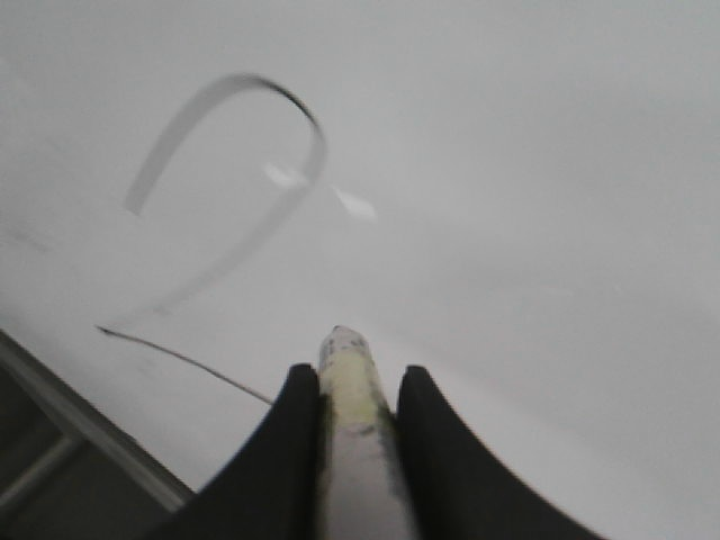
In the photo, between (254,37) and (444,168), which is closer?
(444,168)

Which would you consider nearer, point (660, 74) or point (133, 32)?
point (660, 74)

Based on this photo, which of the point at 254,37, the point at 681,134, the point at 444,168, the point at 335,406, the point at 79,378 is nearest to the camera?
the point at 335,406

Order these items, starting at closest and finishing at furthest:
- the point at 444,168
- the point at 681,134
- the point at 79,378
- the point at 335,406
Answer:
the point at 335,406 < the point at 681,134 < the point at 444,168 < the point at 79,378

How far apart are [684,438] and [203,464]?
0.798 feet

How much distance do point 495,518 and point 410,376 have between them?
0.045m

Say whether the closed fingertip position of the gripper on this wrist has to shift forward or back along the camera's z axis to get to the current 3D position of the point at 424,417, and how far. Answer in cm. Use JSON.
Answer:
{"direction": "back", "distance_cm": 2.8}

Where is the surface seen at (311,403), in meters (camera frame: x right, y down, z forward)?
(-0.009, 0.025, 0.095)

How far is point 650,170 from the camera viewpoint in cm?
20.9

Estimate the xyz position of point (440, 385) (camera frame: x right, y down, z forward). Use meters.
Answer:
(0.035, 0.058, 0.251)

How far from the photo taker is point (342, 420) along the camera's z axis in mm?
87

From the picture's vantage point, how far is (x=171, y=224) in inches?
12.54

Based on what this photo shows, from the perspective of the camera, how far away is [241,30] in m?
0.287

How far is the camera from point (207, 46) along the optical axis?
0.298m

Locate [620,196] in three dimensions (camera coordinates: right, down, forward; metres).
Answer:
(0.099, -0.024, 0.214)

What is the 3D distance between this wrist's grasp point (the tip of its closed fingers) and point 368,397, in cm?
2.4

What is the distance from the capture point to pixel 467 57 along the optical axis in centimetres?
23.7

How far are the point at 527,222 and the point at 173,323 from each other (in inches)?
8.17

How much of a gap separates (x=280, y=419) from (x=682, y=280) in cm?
17.6

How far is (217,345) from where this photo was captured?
1.007ft

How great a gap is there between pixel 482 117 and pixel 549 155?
3.3 centimetres

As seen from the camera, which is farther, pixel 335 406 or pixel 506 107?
pixel 506 107

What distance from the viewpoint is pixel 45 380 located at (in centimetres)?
37.8

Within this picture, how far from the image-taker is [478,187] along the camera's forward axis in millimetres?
239

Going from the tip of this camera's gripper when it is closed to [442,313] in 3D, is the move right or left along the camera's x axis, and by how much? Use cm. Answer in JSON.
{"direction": "right", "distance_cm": 3.5}

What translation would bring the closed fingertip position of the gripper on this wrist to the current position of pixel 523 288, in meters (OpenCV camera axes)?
(0.066, -0.019, 0.114)

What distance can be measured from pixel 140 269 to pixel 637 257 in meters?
0.267
